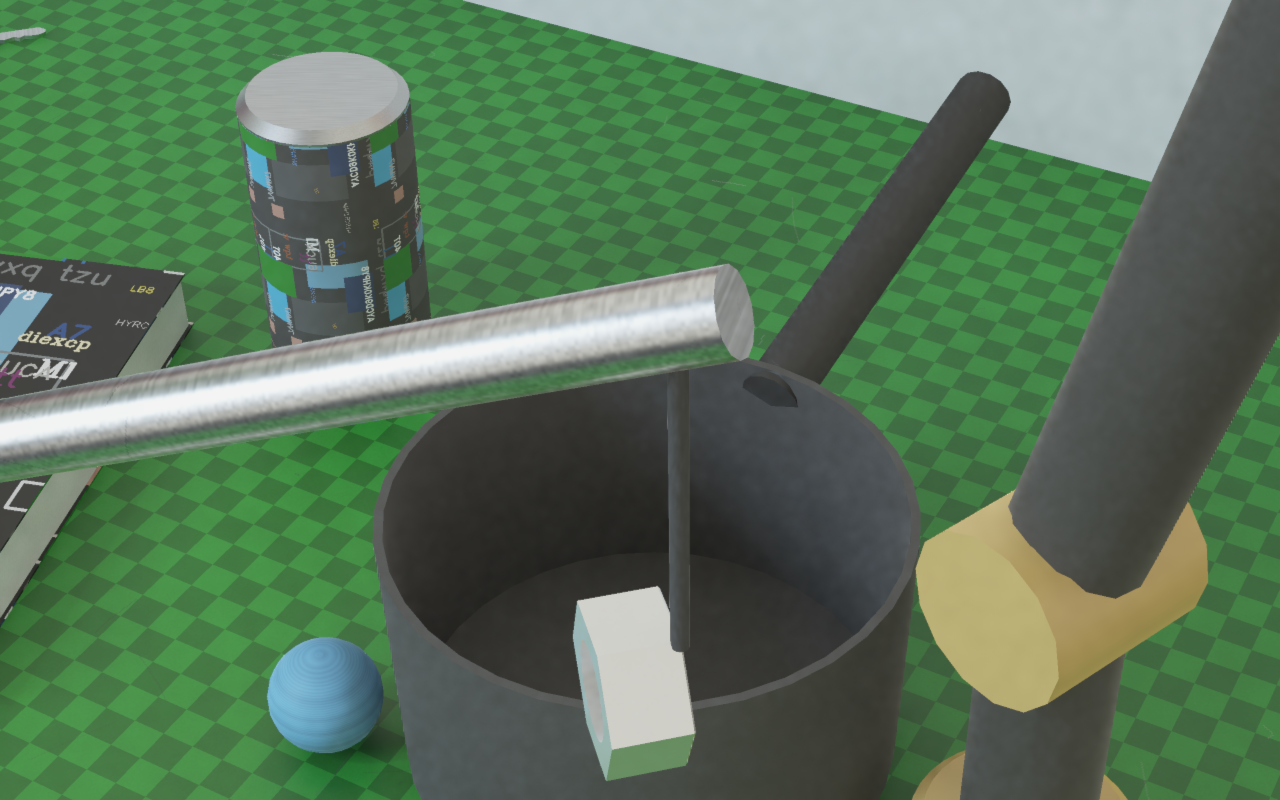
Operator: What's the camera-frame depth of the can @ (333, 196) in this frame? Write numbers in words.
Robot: Eight hundred fourteen millimetres.
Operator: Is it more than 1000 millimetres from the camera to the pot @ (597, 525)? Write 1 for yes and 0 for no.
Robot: 0
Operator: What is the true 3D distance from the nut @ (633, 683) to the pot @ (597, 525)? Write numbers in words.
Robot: Four hundred forty-four millimetres.
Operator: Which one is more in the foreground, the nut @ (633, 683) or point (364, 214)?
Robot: The nut @ (633, 683).
